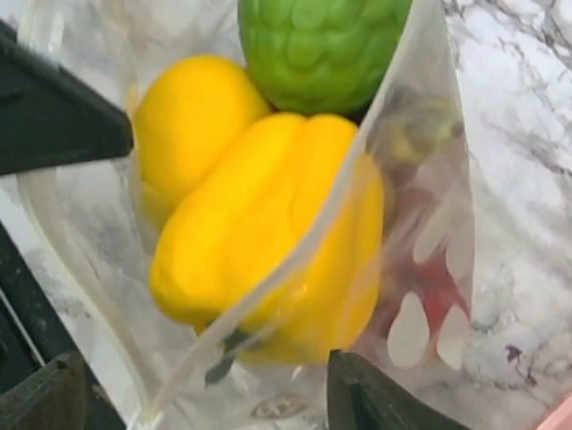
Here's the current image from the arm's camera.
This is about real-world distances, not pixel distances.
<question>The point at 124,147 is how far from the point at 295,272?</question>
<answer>approx. 0.068 meters</answer>
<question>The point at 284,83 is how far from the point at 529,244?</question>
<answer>approx. 0.197 meters</answer>
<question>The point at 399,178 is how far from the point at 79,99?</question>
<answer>approx. 0.108 meters</answer>
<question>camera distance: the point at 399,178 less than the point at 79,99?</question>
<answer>no</answer>
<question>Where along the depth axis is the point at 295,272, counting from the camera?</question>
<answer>approx. 0.187 meters</answer>
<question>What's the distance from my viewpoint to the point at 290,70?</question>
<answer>approx. 0.251 meters</answer>
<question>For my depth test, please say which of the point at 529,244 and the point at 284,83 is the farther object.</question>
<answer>the point at 529,244</answer>
